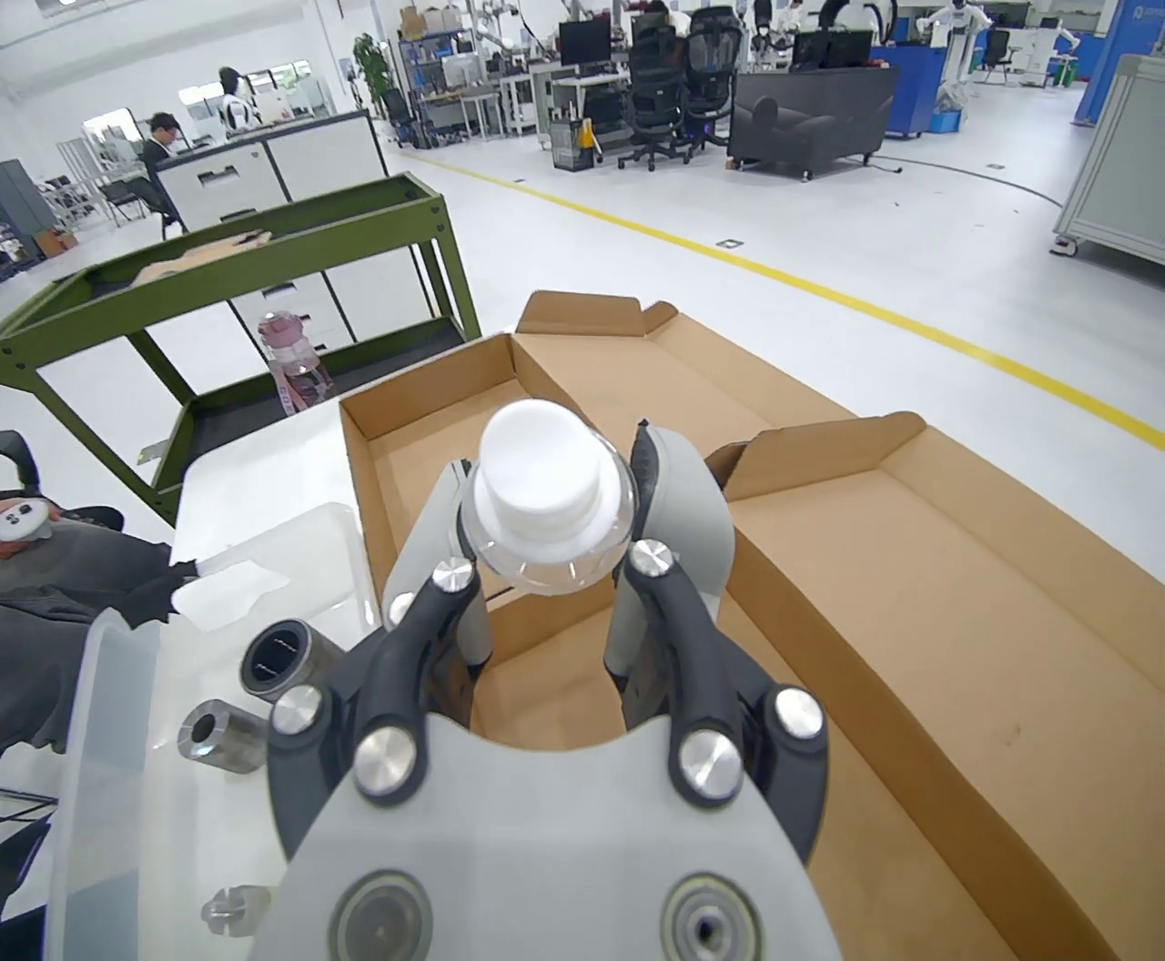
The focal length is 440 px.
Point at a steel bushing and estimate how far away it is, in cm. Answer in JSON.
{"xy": [215, 735], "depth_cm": 26.9}
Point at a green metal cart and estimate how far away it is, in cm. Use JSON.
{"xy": [227, 274], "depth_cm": 60.2}
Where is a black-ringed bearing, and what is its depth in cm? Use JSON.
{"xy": [277, 659], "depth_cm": 30.0}
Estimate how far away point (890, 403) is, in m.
1.265
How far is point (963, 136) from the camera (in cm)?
353.8
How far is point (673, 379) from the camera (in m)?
0.510
